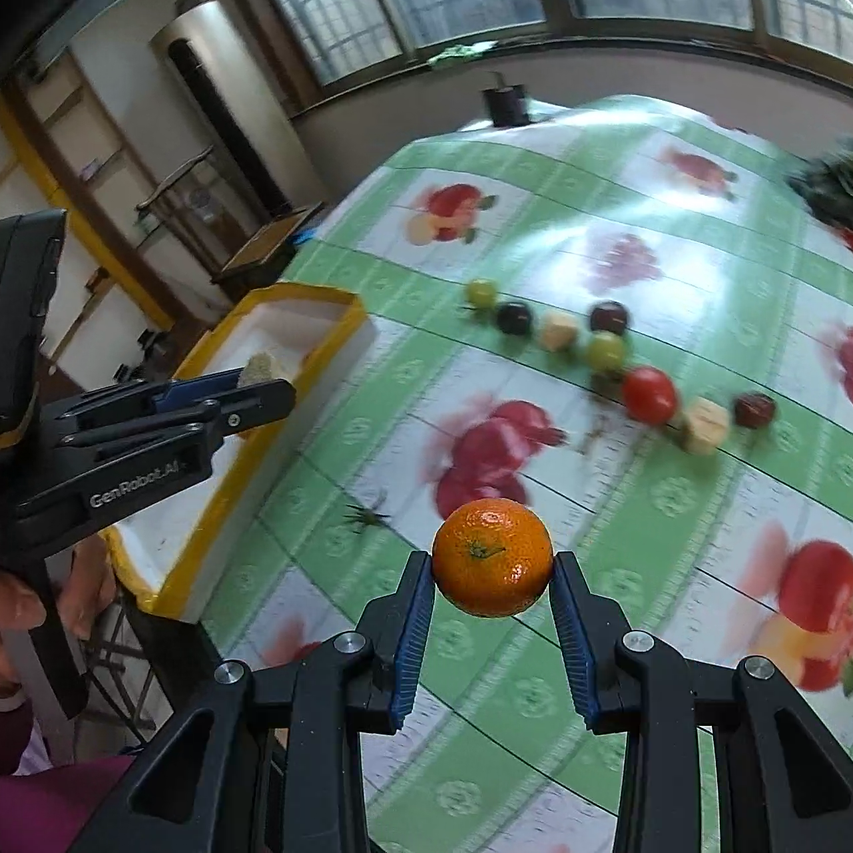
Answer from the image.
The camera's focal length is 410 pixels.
Which is the far one, the red tomato located at [648, 391] or the orange located at [493, 563]?

red tomato

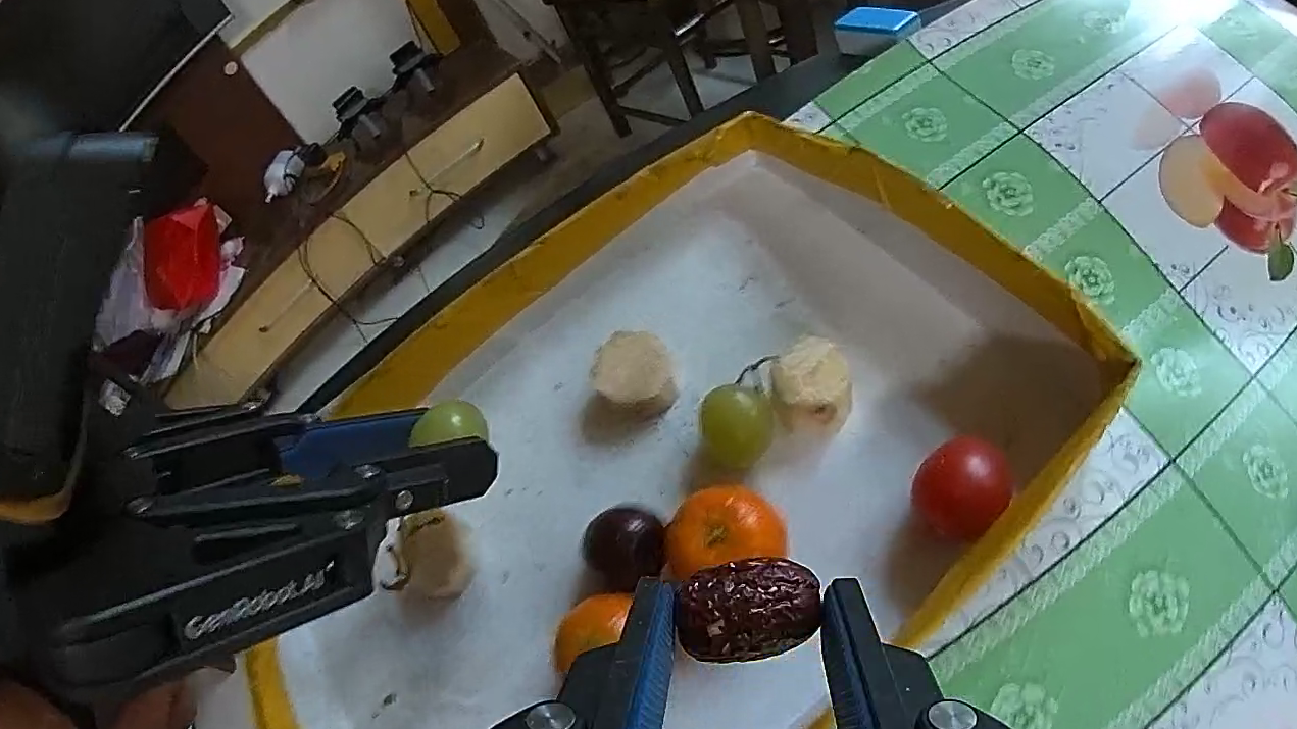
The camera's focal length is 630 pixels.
Which is the far one, the pale fruit chunk located at [812, 389] or the wrinkled red date?

pale fruit chunk

